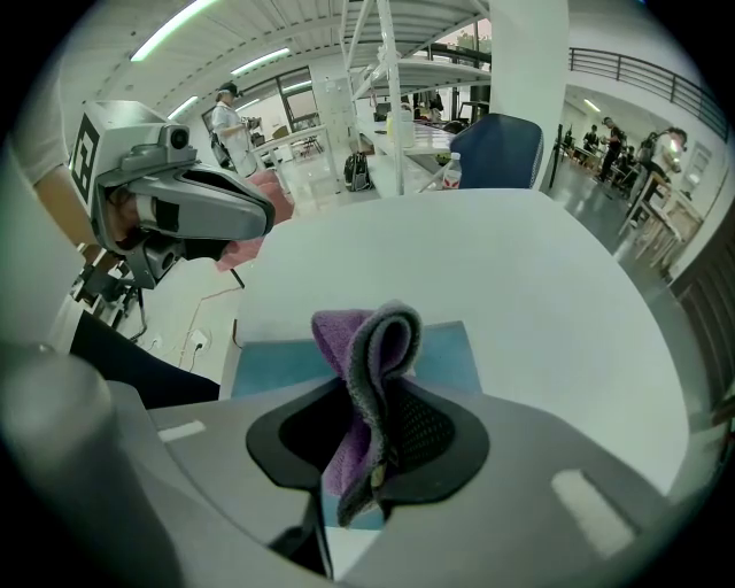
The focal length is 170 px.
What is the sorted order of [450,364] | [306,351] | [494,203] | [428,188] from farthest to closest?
[428,188] > [494,203] > [306,351] > [450,364]

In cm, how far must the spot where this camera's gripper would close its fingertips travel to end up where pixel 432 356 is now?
6.1

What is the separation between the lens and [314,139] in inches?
131.45

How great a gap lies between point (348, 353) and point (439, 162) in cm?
190.4

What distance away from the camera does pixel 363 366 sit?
0.293 feet

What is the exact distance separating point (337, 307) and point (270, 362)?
0.273 feet

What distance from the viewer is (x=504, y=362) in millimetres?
118

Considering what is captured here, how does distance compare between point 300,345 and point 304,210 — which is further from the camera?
point 304,210

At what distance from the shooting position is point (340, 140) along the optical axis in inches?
135.08

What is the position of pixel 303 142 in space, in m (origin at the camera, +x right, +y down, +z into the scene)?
(-1.638, -3.661, 3.353)

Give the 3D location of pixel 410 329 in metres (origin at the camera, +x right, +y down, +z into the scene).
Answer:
(0.023, 0.021, 0.095)

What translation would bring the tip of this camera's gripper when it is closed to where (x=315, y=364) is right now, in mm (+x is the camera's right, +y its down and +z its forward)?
(-39, 9, 30)

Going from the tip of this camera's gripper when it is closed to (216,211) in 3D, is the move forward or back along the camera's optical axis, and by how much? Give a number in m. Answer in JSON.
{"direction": "back", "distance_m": 0.025}

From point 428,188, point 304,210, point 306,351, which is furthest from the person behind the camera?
point 304,210

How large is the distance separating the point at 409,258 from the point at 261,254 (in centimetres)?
22.3

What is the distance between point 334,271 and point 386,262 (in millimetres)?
62

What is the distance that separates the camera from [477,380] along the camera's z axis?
0.113 metres

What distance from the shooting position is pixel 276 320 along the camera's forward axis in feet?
0.557

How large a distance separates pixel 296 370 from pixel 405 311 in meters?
0.108

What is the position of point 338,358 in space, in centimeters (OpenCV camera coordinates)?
(-1.9, 4.1, 10.0)

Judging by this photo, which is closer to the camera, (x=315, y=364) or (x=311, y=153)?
(x=315, y=364)

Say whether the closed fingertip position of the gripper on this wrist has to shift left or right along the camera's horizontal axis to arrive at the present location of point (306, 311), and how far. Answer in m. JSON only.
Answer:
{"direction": "left", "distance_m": 0.059}

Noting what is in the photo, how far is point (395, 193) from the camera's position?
1.325 m

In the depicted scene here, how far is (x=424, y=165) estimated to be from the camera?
1589mm

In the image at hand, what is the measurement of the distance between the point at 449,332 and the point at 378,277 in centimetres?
9.2

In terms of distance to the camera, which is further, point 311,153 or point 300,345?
point 311,153

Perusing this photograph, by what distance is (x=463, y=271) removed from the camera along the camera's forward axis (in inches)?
7.02
